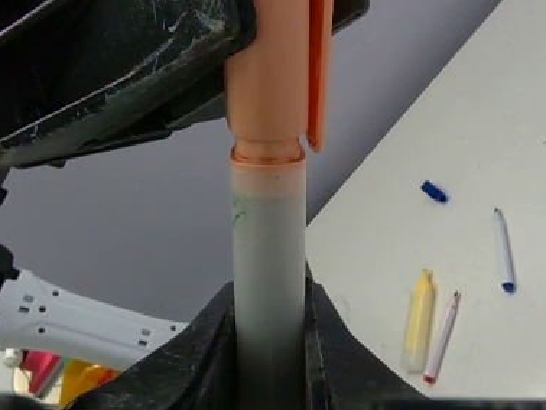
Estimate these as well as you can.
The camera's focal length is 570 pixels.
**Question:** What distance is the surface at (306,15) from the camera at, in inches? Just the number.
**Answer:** 3.7

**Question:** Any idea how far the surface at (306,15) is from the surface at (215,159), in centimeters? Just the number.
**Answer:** 68.1

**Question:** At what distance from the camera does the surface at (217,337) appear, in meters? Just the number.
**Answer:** 0.102

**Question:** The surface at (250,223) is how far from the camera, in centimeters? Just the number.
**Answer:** 10.7

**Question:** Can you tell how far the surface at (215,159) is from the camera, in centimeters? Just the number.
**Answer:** 77.0

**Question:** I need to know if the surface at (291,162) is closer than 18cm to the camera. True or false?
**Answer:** True

